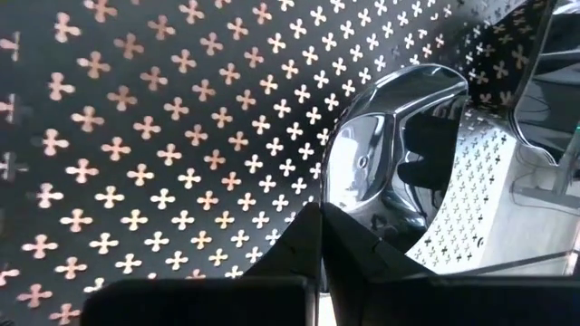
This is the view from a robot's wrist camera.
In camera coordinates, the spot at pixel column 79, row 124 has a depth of 8.5 centimeters.
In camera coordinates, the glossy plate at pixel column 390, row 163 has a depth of 13.0 centimeters.
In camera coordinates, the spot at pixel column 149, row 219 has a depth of 10.1 centimeters.
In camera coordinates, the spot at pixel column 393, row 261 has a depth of 6.3 centimeters.
